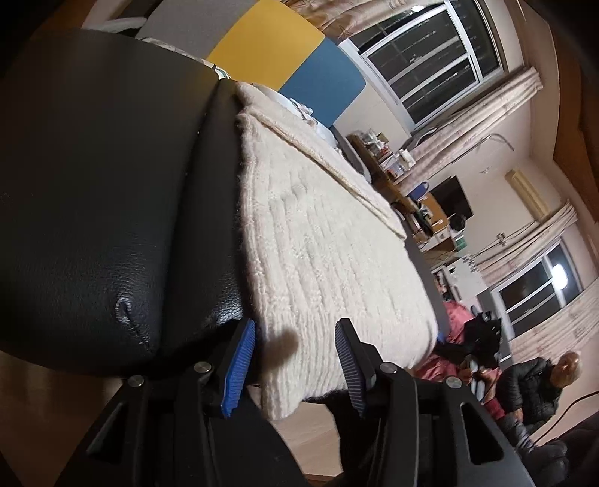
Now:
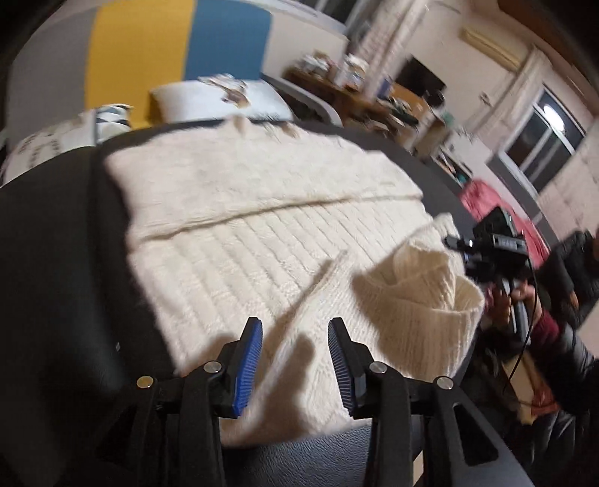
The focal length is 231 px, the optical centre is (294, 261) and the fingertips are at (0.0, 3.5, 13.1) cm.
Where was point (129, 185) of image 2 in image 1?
[253, 96]
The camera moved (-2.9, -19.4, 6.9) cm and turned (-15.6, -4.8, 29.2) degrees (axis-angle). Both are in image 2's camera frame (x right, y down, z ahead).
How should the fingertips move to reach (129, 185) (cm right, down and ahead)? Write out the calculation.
Same point in image 1: (253, 96)
Lens distortion: too large to triangulate
Estimated depth ≈ 15.0 cm
Right of the camera ≈ -13.8 cm
Down from the camera ≈ -6.3 cm
Offset = (right, down, depth) - fingertips = (-13.8, -6.3, 15.0) - (0.0, 3.5, 13.1) = (-13.8, -9.8, 1.9) cm
Would the fingertips close on that exact spot? no
